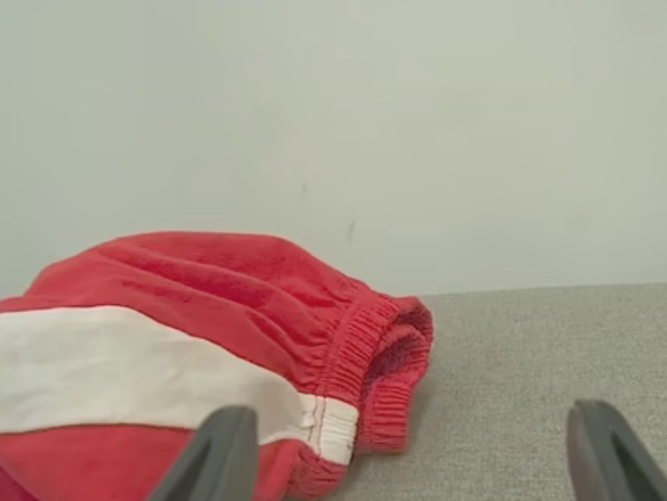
From the camera, how far is point (15, 205)? In m, please. Round it.
0.71 meters
From the camera, how far is point (258, 290)? In m, please. Round it.
0.29 meters
From the camera, how far is point (543, 108)? In m, please. Round it.
0.59 meters
From the camera, how far is point (400, 247)? In m, please. Round it.
0.65 meters
From the camera, how far is point (604, 45)? In m, please. Round it.
0.57 meters
From the camera, how far is point (558, 280)? In m, please. Round it.
0.62 meters
